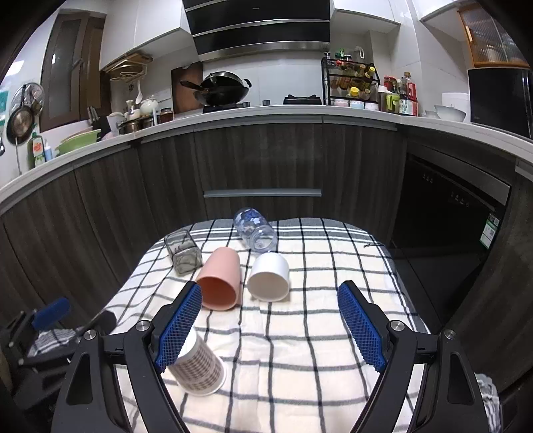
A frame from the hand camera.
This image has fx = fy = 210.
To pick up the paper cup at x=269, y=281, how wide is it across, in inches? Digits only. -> 2.3
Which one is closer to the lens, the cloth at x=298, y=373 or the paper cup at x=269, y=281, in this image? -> cloth
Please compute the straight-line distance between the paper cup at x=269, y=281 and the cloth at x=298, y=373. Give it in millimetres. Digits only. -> 145
